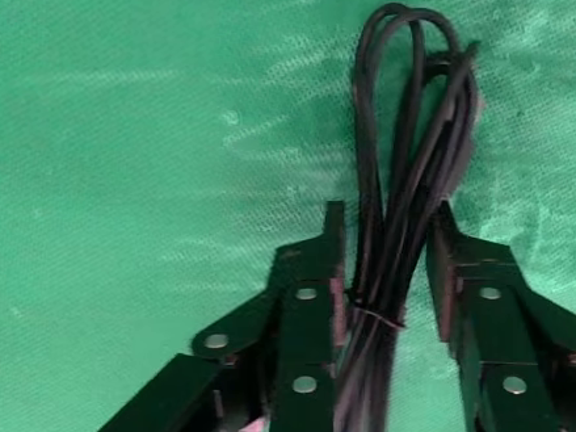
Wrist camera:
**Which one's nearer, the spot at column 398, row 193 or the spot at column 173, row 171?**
It looks like the spot at column 398, row 193 is nearer.

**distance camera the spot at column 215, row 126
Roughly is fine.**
I'd estimate 162 millimetres.

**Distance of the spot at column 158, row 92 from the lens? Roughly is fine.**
Around 159 millimetres.

